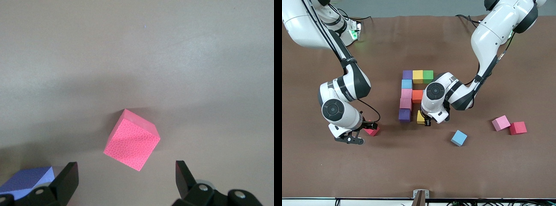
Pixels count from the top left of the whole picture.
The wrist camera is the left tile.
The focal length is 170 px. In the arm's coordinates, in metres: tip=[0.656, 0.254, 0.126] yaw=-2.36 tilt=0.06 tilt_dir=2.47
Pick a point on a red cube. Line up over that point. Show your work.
Red cube: at (132, 145)
Going straight down, the gripper lands at: (129, 137)
Gap right in the picture ≈ 0.003 m
Gap up in the picture ≈ -0.011 m
Picture right, in the arm's axes = (cos(yaw), sin(yaw)) = (cos(-2.36), sin(-2.36)) = (-0.710, -0.704)
Picture up, in the arm's axes = (-sin(yaw), cos(yaw)) = (0.704, -0.710)
Move = gap right × picture right + gap up × picture up = 0.003 × (-0.710, -0.704) + (-0.011) × (0.704, -0.710) = (-0.010, 0.006) m
New position = tip + move = (0.656, 0.254) + (-0.010, 0.006) = (0.646, 0.260) m
Distance to move = √((-0.010)² + 0.006²) = 0.012 m
Lined up before moving (within 0.02 m)? 0.012 < 0.02, so yes
